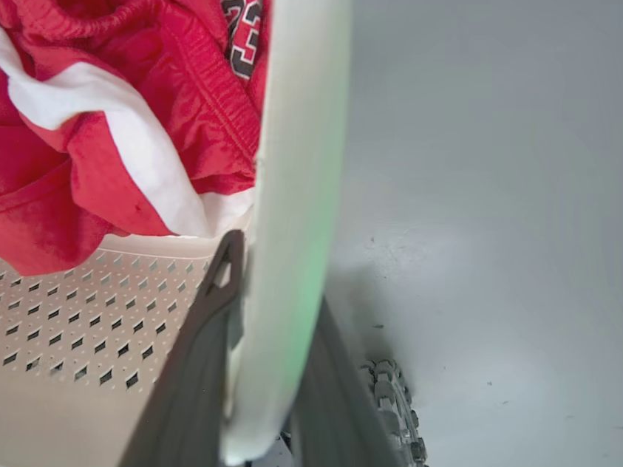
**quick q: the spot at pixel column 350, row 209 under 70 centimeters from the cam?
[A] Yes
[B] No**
A

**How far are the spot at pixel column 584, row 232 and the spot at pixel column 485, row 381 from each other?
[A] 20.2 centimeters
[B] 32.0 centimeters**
A

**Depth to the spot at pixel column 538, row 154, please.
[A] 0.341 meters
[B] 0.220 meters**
A

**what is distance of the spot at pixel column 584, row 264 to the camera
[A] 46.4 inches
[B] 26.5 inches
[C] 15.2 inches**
C

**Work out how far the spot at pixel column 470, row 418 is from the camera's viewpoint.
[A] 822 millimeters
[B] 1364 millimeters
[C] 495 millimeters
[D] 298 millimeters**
C

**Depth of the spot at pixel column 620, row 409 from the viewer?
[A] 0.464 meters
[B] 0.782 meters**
A

